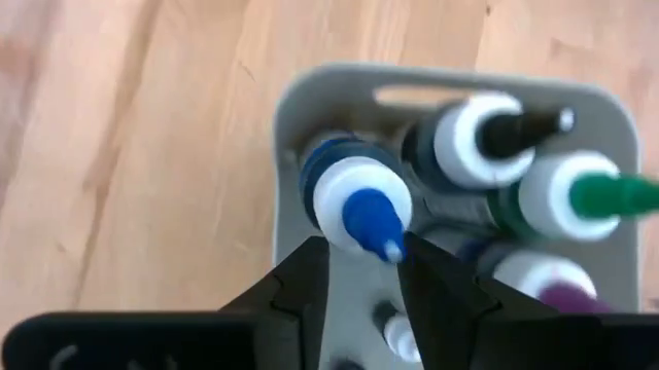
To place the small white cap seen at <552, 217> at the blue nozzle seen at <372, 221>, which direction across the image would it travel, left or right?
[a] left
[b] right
a
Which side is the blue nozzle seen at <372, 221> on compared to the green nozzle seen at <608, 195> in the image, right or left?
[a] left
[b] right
a
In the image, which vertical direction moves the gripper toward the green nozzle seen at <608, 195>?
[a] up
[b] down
a
